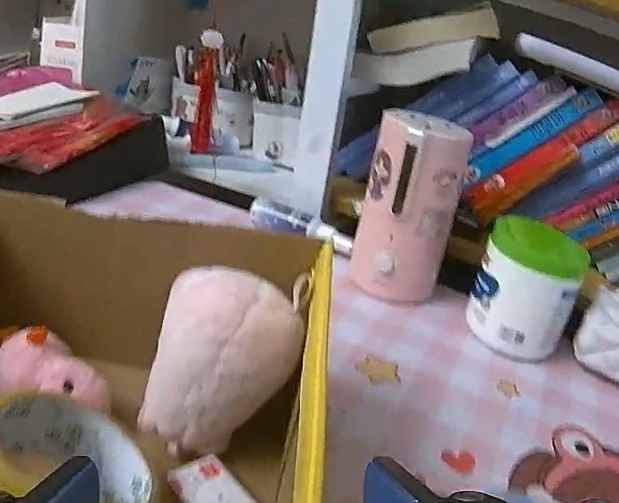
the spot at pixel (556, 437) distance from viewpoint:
40.8 centimeters
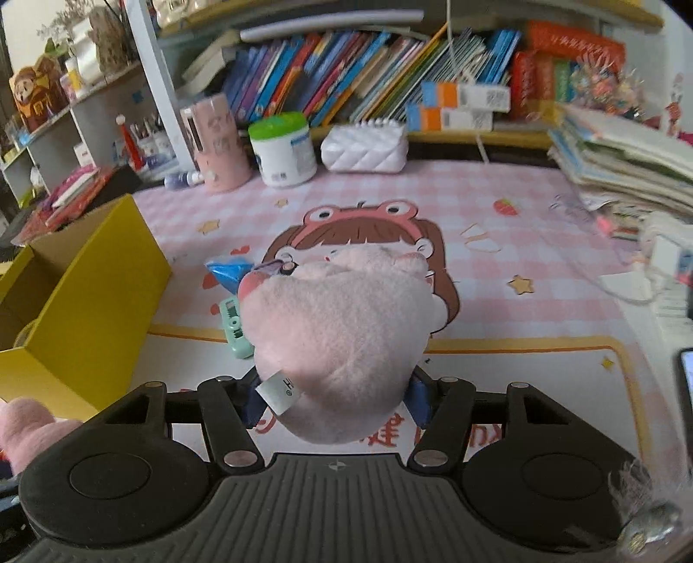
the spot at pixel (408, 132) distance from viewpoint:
48.0 centimeters
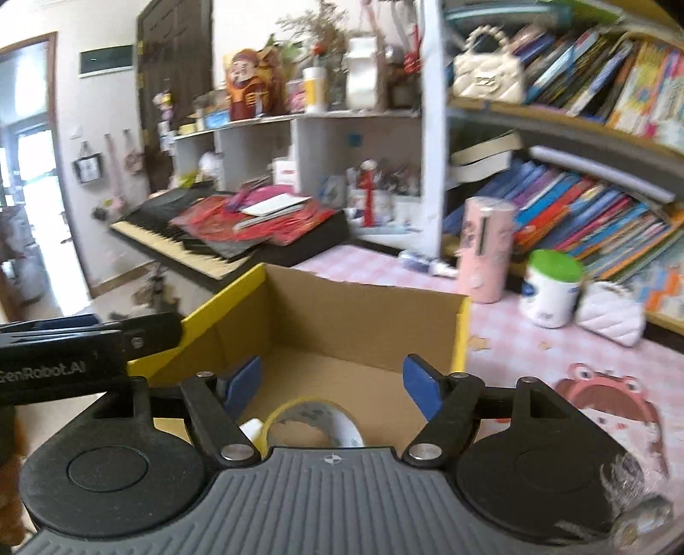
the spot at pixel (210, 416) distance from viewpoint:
6.9 centimeters
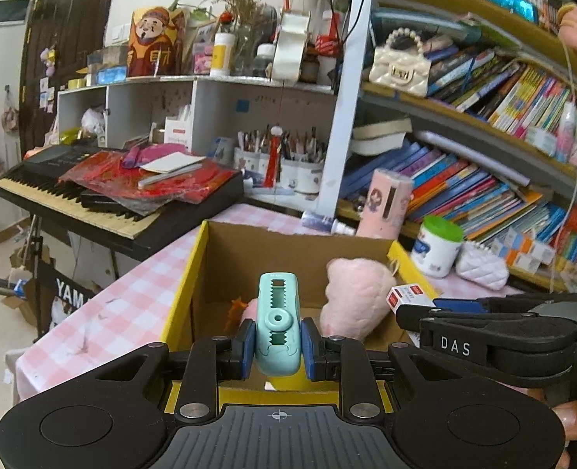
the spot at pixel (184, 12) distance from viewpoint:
66.9 centimeters
